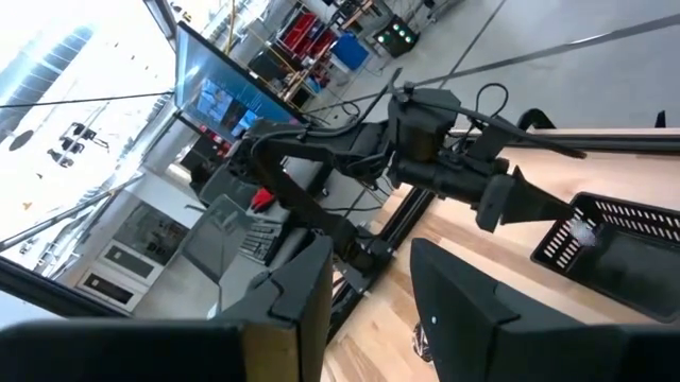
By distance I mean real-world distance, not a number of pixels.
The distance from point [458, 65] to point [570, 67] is 1.37 metres.
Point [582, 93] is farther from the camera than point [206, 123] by 0.50 metres.
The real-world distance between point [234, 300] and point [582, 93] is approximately 2.03 metres.
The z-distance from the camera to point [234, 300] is 1.20 metres.
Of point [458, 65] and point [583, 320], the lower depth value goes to point [583, 320].
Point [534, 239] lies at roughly 0.52 metres from the camera.
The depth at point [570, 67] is 2.08 metres.
